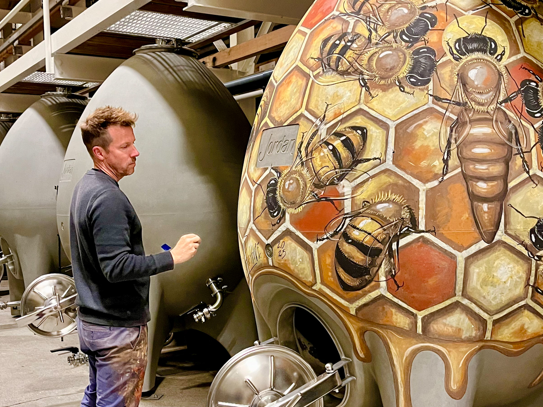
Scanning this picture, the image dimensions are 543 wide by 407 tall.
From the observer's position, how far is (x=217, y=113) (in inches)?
155

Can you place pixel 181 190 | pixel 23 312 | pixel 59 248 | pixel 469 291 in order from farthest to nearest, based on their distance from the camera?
1. pixel 59 248
2. pixel 23 312
3. pixel 181 190
4. pixel 469 291

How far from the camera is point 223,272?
3791 mm

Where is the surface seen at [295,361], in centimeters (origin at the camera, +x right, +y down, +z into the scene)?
(9, 62, 244)

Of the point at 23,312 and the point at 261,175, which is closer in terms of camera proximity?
the point at 261,175

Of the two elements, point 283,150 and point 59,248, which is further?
point 59,248

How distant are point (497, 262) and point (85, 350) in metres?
1.62

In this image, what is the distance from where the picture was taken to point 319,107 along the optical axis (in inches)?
94.0

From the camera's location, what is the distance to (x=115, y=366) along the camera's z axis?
8.07 feet

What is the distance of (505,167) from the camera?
82.5 inches

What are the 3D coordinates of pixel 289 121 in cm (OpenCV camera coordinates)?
(7, -33, 250)

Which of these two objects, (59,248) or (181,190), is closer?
(181,190)

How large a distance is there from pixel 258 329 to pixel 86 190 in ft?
3.47

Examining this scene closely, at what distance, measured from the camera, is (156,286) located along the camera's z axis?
12.4 ft

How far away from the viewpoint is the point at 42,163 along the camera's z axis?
235 inches

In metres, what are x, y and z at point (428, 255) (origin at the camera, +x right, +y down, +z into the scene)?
(0.53, 0.18, 2.10)

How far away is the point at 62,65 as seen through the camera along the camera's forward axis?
5.20 m

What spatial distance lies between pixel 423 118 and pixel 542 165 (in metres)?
0.44

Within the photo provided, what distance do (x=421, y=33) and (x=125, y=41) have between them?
3.10 metres

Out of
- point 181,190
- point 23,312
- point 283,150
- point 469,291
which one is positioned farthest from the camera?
point 23,312

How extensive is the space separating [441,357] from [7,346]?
440cm

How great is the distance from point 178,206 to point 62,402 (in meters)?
1.47

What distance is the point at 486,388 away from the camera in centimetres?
222
